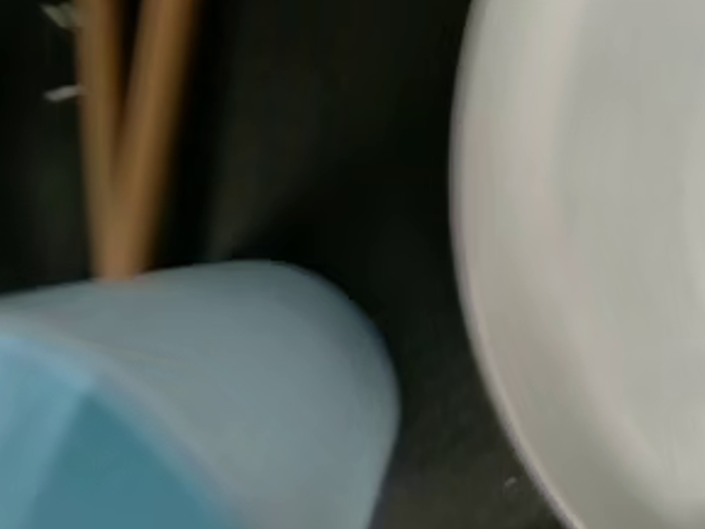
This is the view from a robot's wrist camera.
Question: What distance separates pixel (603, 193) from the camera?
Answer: roughly 14 cm

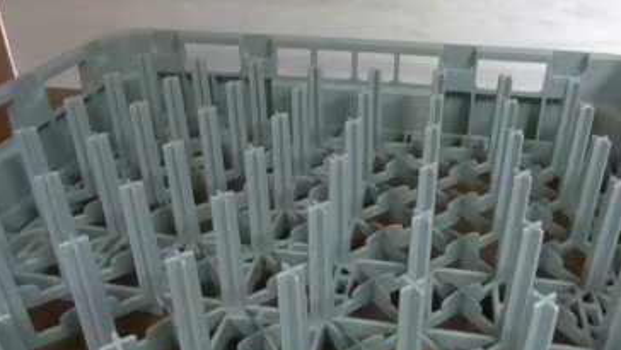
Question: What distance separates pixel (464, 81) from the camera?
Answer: roughly 50 cm

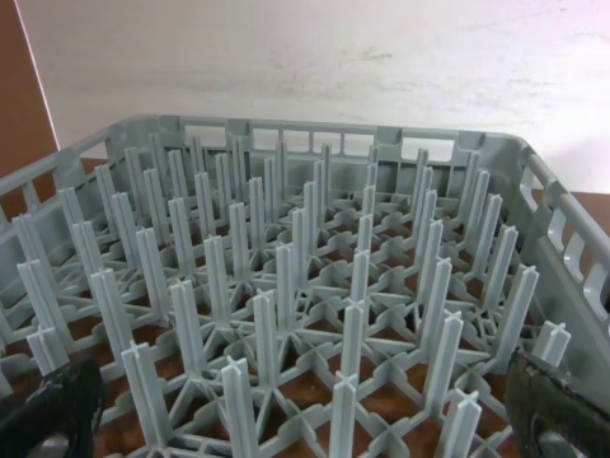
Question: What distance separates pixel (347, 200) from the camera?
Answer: roughly 50 cm

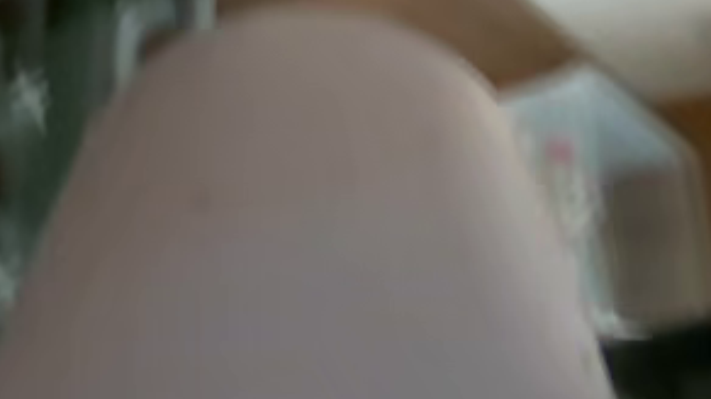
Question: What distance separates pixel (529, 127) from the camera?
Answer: roughly 58 cm

